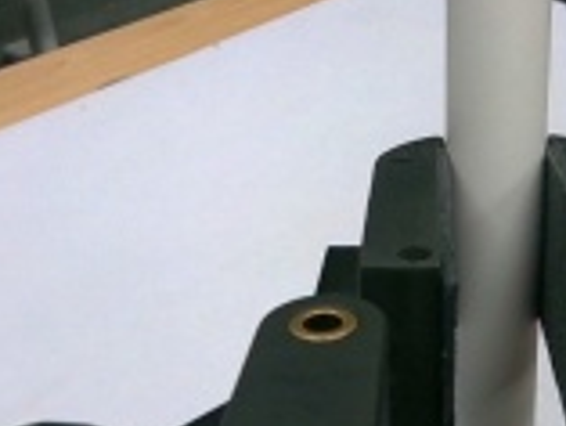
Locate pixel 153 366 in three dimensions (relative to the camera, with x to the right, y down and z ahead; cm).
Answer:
(-4.3, 5.3, 28.1)

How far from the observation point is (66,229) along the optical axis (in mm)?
349

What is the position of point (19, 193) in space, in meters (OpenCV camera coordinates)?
(-0.112, -0.008, 0.374)

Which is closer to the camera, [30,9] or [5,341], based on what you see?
[5,341]

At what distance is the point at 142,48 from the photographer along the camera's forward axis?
52.6 cm

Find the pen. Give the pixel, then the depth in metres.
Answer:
(495, 171), 0.106 metres

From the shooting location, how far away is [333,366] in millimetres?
70

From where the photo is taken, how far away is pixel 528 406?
0.365 feet

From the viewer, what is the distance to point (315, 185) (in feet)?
1.194

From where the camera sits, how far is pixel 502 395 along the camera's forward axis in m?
0.109

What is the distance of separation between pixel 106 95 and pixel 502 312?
36.1 centimetres

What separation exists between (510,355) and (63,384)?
203 millimetres

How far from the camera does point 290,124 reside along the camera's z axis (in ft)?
1.341

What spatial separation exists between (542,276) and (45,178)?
0.308m

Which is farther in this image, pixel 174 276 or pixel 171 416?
pixel 174 276

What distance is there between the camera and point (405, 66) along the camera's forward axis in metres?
0.456

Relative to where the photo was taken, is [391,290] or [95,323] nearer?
[391,290]

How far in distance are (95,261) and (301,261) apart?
0.081 metres
